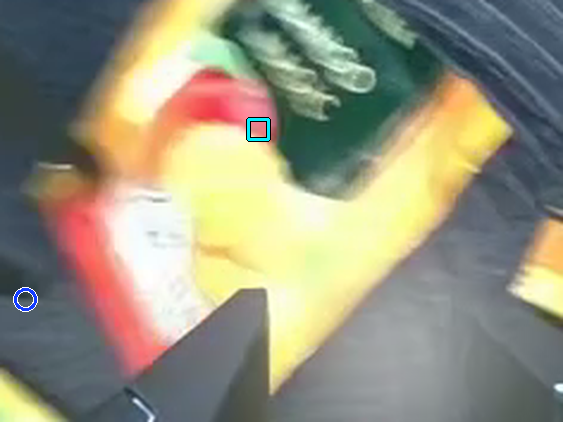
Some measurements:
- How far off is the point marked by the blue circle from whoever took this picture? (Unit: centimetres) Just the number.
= 15.8
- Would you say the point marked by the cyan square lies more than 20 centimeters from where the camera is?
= no
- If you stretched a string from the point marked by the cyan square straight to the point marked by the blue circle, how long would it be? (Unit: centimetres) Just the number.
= 6.4
